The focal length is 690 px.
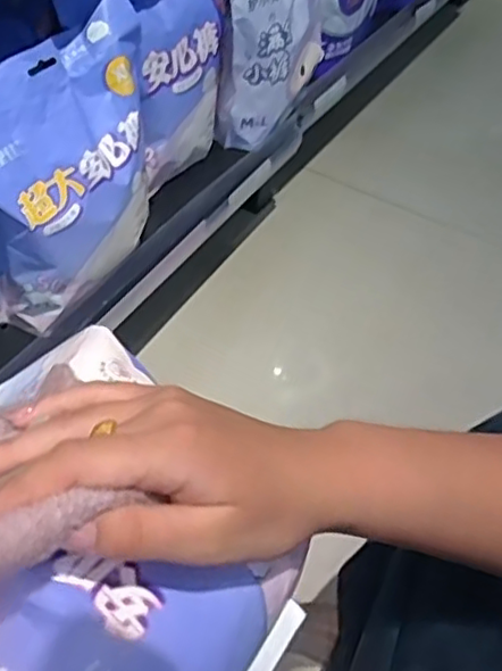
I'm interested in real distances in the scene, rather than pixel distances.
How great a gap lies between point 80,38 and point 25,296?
21.9 centimetres

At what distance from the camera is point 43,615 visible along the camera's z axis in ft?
0.94

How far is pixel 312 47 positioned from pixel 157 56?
0.28 m

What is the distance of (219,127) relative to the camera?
30.94 inches

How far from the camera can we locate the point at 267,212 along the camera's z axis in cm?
100.1

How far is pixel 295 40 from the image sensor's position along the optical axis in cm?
75.4

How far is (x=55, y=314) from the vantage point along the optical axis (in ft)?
1.91

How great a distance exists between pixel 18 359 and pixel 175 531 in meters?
0.36

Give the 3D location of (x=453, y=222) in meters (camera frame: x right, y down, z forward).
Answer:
(0.300, -0.171, 1.034)

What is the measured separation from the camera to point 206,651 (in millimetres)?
307

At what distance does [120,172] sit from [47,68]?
0.10 metres

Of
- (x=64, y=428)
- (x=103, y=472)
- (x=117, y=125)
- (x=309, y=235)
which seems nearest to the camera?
(x=103, y=472)

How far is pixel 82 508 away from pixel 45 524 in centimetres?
1.4

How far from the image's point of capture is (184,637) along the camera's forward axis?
0.30 metres

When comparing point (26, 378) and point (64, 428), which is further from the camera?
point (26, 378)

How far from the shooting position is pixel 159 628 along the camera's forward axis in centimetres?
29.5

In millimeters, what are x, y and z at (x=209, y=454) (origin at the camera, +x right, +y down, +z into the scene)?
(-17, 45, 287)

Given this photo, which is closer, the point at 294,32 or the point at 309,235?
the point at 294,32

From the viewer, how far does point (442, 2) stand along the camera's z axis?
3.832 ft

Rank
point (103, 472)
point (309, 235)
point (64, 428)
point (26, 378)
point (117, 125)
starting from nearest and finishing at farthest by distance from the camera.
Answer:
point (103, 472)
point (64, 428)
point (26, 378)
point (117, 125)
point (309, 235)

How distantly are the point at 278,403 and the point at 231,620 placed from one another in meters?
0.55

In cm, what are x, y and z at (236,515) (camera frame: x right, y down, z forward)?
(-0.6, 6.7, 28.5)

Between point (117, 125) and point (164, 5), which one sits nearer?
point (117, 125)
